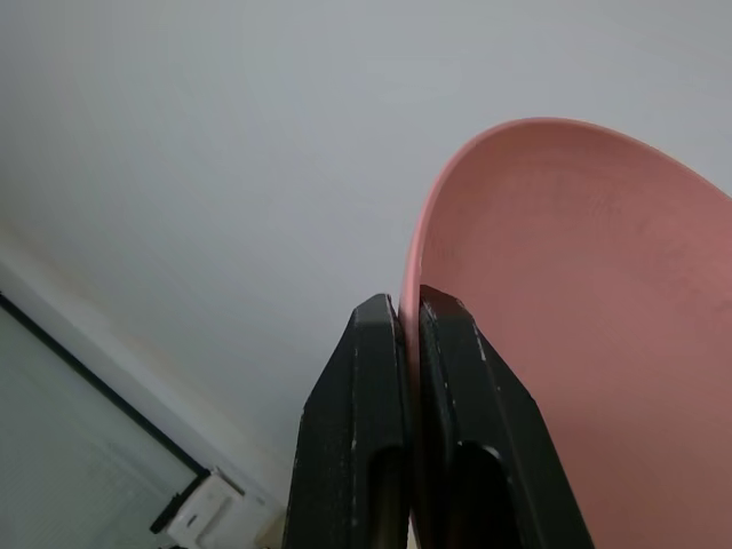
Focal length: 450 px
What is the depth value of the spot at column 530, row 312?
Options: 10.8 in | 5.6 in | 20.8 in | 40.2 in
5.6 in
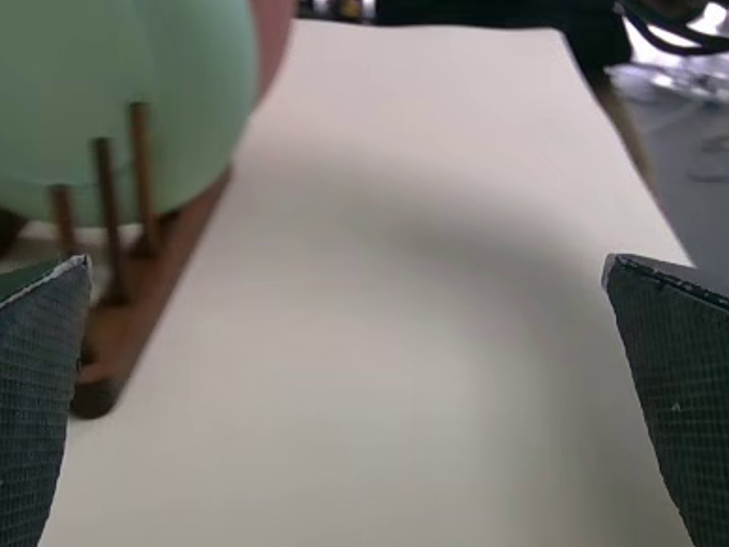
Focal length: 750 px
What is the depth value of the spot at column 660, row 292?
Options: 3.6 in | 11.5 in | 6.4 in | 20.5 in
3.6 in
